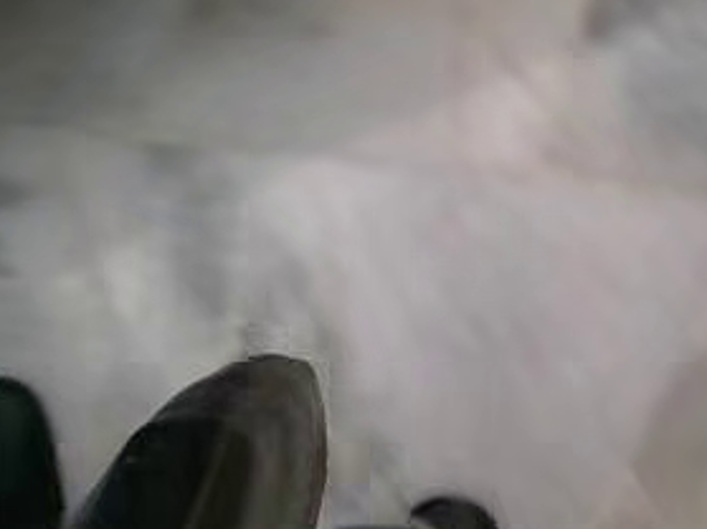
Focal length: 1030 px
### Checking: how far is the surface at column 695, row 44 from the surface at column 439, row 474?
31.1cm

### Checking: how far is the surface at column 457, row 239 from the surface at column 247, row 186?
14.1cm

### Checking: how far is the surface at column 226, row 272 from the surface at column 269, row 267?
2.9cm

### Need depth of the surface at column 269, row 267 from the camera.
66.4cm

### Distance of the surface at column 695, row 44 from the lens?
63.2cm

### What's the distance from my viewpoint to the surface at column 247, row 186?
67.3cm

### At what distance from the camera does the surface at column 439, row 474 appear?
63.3cm

